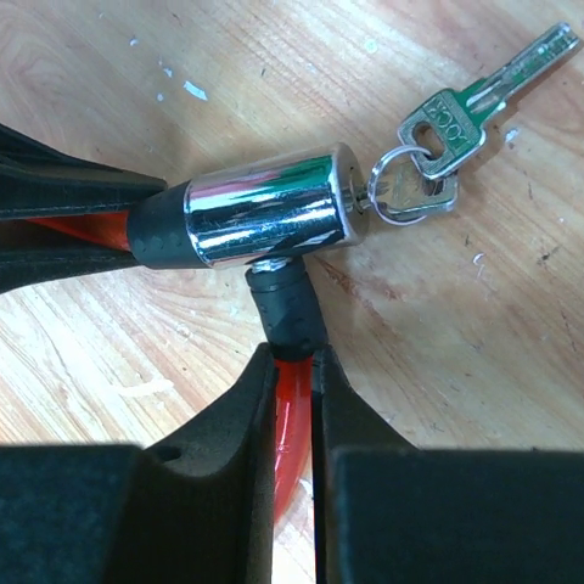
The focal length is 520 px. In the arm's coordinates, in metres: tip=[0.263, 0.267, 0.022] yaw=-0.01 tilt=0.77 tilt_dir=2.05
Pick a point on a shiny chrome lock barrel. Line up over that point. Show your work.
Shiny chrome lock barrel: at (279, 207)
Spot straight below the gripper: (310, 351)
Error right in the image: about 0.006 m, ignoring height (the point only appears left of the landing spot because of the viewpoint)
Error up in the image: about 0.043 m
Image right, in the arm's axes = (cos(yaw), sin(yaw)) = (cos(-0.01), sin(-0.01)) = (1.000, -0.010)
Image up, in the arm's axes = (-sin(yaw), cos(yaw)) = (0.010, 1.000)
Move = error right * image right + error up * image up = 0.006 * (1.000, -0.010) + 0.043 * (0.010, 1.000) = (0.006, 0.043) m
Target = tip + move = (0.263, 0.267) + (0.006, 0.043) = (0.269, 0.310) m
Length of the move = sqrt(0.006^2 + 0.043^2) = 0.043 m
Lined up before the move (within 0.02 m)? 0.043 >= 0.02, so no
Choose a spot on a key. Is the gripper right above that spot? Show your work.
Key: at (458, 112)
Spot straight below the gripper: (310, 351)
Error right in the image: about 0.041 m
Error up in the image: about 0.063 m
Image right, in the arm's axes = (cos(yaw), sin(yaw)) = (cos(-0.01), sin(-0.01)) = (1.000, -0.010)
Image up, in the arm's axes = (-sin(yaw), cos(yaw)) = (0.010, 1.000)
Move = error right * image right + error up * image up = 0.041 * (1.000, -0.010) + 0.063 * (0.010, 1.000) = (0.042, 0.063) m
Target = tip + move = (0.263, 0.267) + (0.042, 0.063) = (0.305, 0.330) m
Length of the move = sqrt(0.042^2 + 0.063^2) = 0.076 m
Lined up (within 0.02 m)? 0.076 >= 0.02, so no
